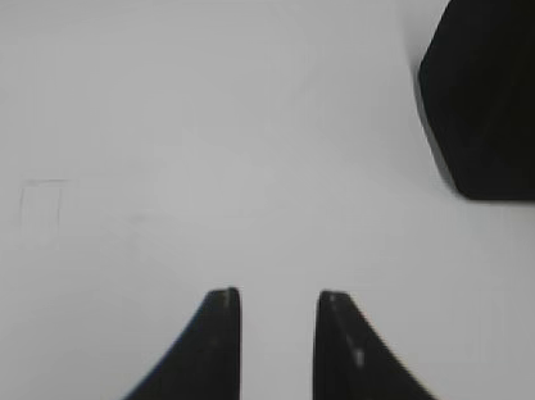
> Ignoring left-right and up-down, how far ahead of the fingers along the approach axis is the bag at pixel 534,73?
9.5 inches
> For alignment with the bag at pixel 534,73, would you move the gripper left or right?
Right
